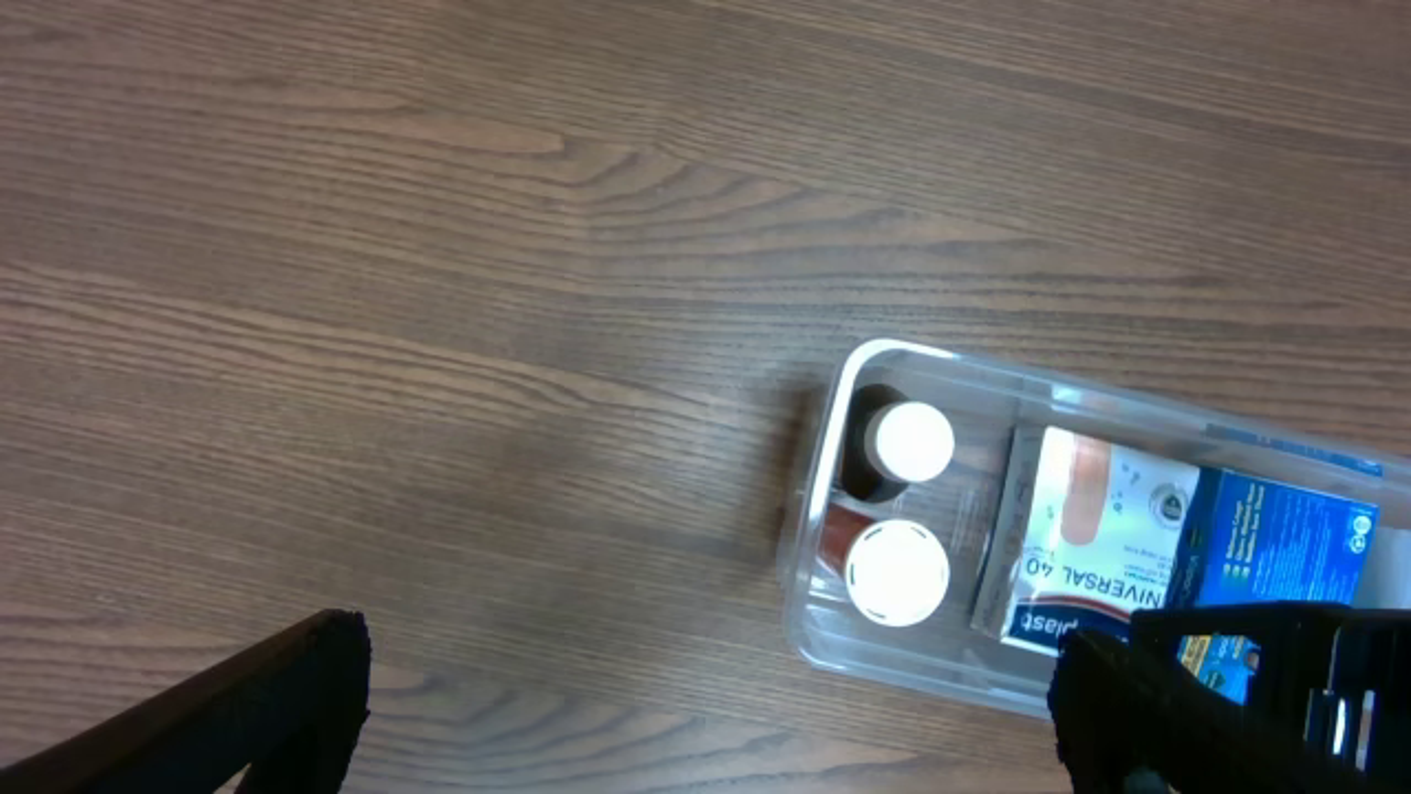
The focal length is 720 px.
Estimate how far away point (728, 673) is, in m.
0.366
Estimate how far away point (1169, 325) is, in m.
0.397
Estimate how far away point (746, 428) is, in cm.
37.5
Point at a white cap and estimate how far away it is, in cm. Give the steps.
Location: (898, 563)
Opposite edges: (860, 609), (933, 535)
Size in pixels = √((933 - 860)² + (609 - 535)²) = 104 px
Real size ≈ 3.4 cm
Distance from the camera = focal length × real size / size in pixels = 720 × 3.4 / 104 = 23.5 cm
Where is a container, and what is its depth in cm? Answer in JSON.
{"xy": [1173, 431], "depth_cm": 30.2}
